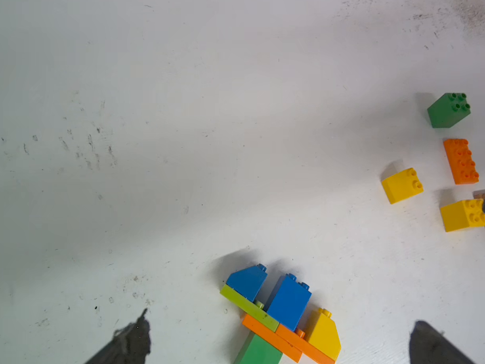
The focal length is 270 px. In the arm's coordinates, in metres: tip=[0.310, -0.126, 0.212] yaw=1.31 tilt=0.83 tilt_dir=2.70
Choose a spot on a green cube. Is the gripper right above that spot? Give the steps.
Green cube: at (449, 110)
Where the gripper would land: (244, 307)
Gap right in the picture: about 0.278 m
Gap up in the picture: about 0.234 m
Picture right, in the arm's axes = (cos(yaw), sin(yaw)) = (cos(1.31), sin(1.31)) = (0.258, 0.966)
Picture up, in the arm's axes = (-sin(yaw), cos(yaw)) = (-0.966, 0.258)
Move = gap right * picture right + gap up * picture up = 0.278 * (0.258, 0.966) + 0.234 * (-0.966, 0.258) = (-0.154, 0.329) m
New position = tip + move = (0.310, -0.126) + (-0.154, 0.329) = (0.156, 0.203) m
Distance to move = sqrt((-0.154)^2 + 0.329^2) = 0.363 m
Lined up (within 0.02 m)? 0.363 >= 0.02, so no
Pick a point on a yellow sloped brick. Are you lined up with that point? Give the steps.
Yellow sloped brick: at (402, 185)
Where the gripper would land: (244, 307)
Gap right in the picture: about 0.194 m
Gap up in the picture: about 0.128 m
Picture right, in the arm's axes = (cos(yaw), sin(yaw)) = (cos(1.31), sin(1.31)) = (0.258, 0.966)
Picture up, in the arm's axes = (-sin(yaw), cos(yaw)) = (-0.966, 0.258)
Move = gap right * picture right + gap up * picture up = 0.194 * (0.258, 0.966) + 0.128 * (-0.966, 0.258) = (-0.074, 0.220) m
New position = tip + move = (0.310, -0.126) + (-0.074, 0.220) = (0.236, 0.094) m
Distance to move = sqrt((-0.074)^2 + 0.220^2) = 0.232 m
Lined up (within 0.02 m)? 0.232 >= 0.02, so no
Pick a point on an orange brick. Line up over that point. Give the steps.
Orange brick: at (462, 161)
Where the gripper would land: (244, 307)
Gap right in the picture: about 0.303 m
Gap up in the picture: about 0.173 m
Picture right, in the arm's axes = (cos(yaw), sin(yaw)) = (cos(1.31), sin(1.31)) = (0.258, 0.966)
Picture up, in the arm's axes = (-sin(yaw), cos(yaw)) = (-0.966, 0.258)
Move = gap right * picture right + gap up * picture up = 0.303 * (0.258, 0.966) + 0.173 * (-0.966, 0.258) = (-0.089, 0.337) m
New position = tip + move = (0.310, -0.126) + (-0.089, 0.337) = (0.221, 0.211) m
Distance to move = sqrt((-0.089)^2 + 0.337^2) = 0.349 m
Lined up already (within 0.02 m)? 0.349 >= 0.02, so no
